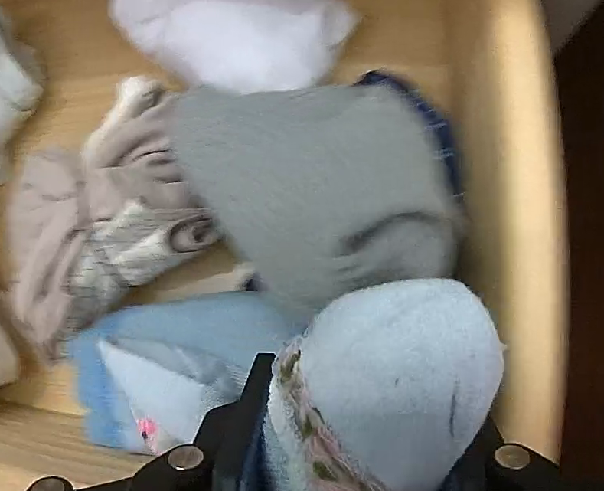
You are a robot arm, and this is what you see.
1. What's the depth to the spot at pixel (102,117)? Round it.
19 centimeters
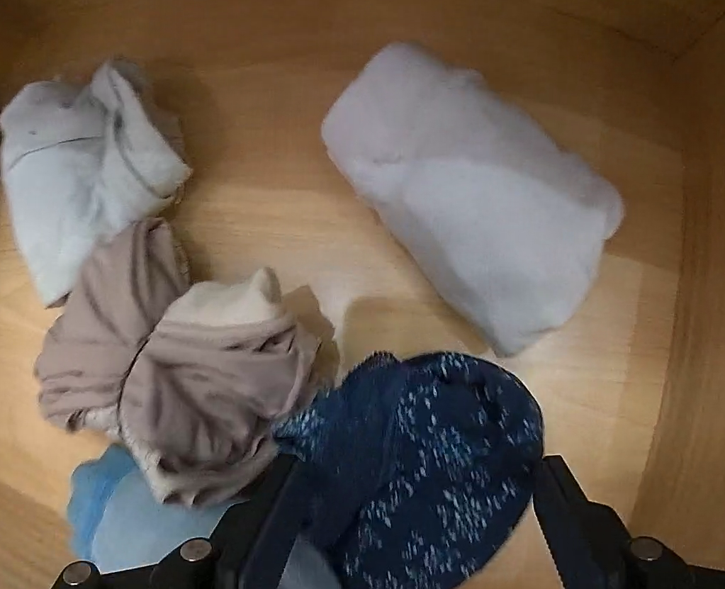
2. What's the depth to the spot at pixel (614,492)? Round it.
15 centimeters
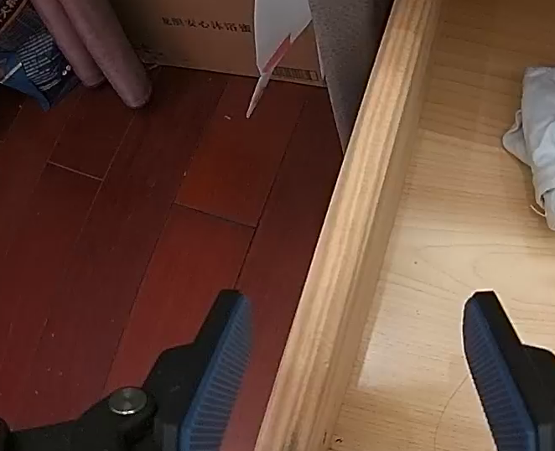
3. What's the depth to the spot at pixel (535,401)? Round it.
7 centimeters
